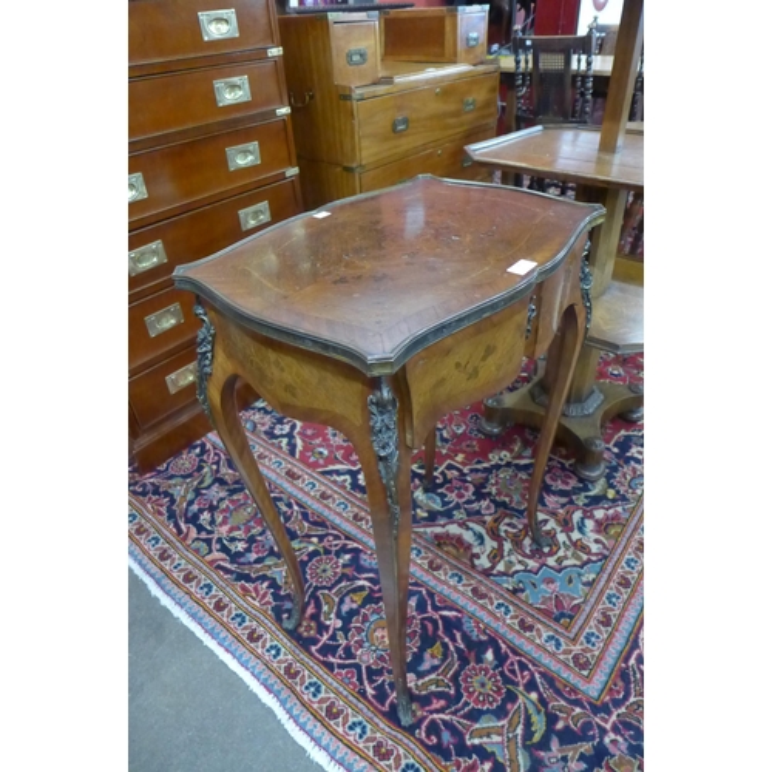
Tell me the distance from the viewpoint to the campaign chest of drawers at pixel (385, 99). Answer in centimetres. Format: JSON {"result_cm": 248.5}
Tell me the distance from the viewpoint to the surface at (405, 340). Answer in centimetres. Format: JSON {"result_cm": 117.6}
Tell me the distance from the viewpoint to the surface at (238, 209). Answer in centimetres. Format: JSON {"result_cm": 230.3}
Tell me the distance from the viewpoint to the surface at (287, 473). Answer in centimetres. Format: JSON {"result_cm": 230.6}
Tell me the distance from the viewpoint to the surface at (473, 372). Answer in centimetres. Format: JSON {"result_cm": 134.2}
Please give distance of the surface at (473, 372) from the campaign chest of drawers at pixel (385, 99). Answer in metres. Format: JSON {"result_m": 1.517}
